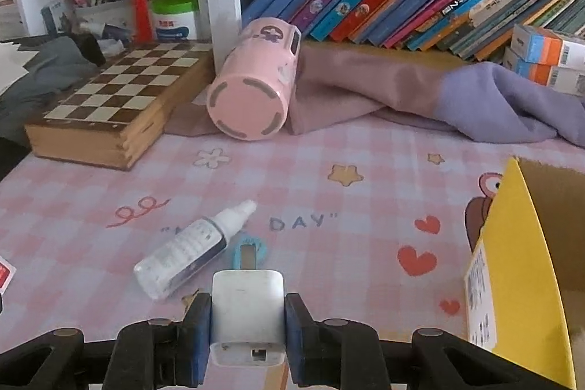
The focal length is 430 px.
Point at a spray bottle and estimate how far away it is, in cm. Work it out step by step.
Pixel: (189, 250)
Opposite edges: (185, 228), (209, 260)
Span in the image = √((209 − 185)² + (260 − 228)²) = 40 px
True span ≈ 3.1 cm
Depth = focal length × true span / span in the image = 430 × 3.1 / 40 = 33.3 cm
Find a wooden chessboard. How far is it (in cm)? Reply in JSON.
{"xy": [126, 99], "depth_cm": 49.0}
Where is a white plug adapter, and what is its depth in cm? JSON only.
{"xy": [247, 313], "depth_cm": 13.1}
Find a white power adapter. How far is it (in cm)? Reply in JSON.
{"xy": [251, 253], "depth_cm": 34.4}
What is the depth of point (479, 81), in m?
0.456
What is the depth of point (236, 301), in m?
0.134
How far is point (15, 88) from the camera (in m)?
0.503
